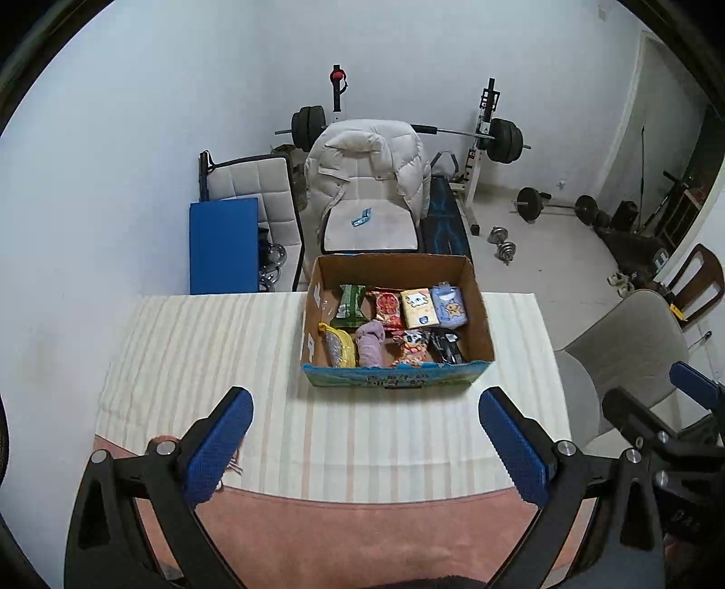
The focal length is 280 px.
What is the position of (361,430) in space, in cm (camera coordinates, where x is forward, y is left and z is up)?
(48.4, 0.3, -23.1)

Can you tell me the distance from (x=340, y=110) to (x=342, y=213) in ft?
2.531

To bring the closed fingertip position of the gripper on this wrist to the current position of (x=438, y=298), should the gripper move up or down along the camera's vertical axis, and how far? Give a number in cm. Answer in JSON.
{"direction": "up", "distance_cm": 5.1}

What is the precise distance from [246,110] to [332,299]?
51.84 inches

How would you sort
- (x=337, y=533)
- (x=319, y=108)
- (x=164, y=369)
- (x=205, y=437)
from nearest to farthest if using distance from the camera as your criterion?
(x=205, y=437) → (x=337, y=533) → (x=164, y=369) → (x=319, y=108)

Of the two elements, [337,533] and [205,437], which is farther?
[337,533]

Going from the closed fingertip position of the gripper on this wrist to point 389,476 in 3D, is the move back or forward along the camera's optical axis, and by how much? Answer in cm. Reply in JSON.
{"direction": "forward", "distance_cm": 30.1}

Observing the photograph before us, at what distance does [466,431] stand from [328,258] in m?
0.452

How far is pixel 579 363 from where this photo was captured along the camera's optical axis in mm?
813

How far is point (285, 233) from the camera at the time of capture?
1.151 m

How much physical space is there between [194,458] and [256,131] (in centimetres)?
179.7

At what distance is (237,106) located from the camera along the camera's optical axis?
106.7cm

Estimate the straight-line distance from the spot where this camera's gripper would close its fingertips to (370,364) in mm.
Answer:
386

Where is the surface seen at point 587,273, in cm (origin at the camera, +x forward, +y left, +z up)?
(163.0, -173.3, 25.0)

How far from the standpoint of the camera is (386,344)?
1.911 feet

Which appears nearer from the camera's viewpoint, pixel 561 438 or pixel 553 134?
pixel 561 438

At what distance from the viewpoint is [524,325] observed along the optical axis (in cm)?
60.3

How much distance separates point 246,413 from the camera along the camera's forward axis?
0.105m

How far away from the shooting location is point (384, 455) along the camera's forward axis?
0.456 m

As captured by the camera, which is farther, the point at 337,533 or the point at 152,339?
the point at 152,339

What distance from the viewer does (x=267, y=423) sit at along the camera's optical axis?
487 millimetres

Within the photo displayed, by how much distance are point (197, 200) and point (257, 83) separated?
0.939m

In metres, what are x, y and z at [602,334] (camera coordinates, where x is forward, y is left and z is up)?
(0.708, -0.839, -0.099)

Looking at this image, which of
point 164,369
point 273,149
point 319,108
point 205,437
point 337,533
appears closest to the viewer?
point 205,437

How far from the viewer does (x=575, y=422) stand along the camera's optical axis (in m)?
0.691

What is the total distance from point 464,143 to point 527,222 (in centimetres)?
81.8

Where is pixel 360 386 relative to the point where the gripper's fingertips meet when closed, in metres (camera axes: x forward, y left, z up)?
(0.390, 0.006, -0.119)
